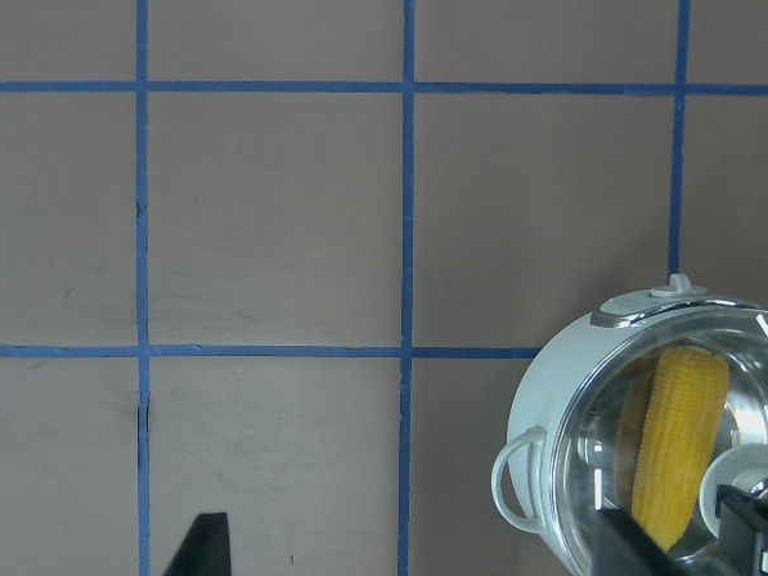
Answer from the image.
Would the lid at pixel (603, 463) remain out ahead of the end effector after it moves 20 centimetres forward?
Answer:
yes
how far is the pot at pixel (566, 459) off the gripper centerline, left or right? Answer in a sentence.
Answer:
The lateral move that lines the hand up with the pot is 13.1 centimetres to the right.
Give the along-axis distance from the fingertip plane to the pot. Answer in a sentence.
Answer:
The gripper's remaining advance to be level with the pot is 24.6 centimetres.
Is the corn at pixel (683, 417) beyond where the jaws end up after a 17 centimetres advance along their pointing direction?
Answer:
yes
Quick one: lateral offset from the jaws to the lid at pixel (603, 463)? Answer in a sentence.
Answer:
The lateral shift required before the jaws line up with the lid at pixel (603, 463) is 19.6 centimetres to the right.
